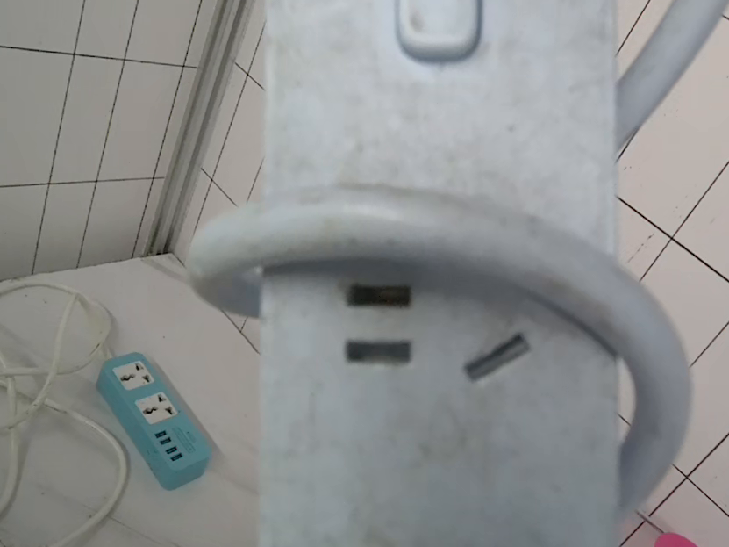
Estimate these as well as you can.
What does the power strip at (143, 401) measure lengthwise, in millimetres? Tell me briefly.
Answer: Taking its longest dimension, the power strip at (143, 401) measures about 162 millimetres.
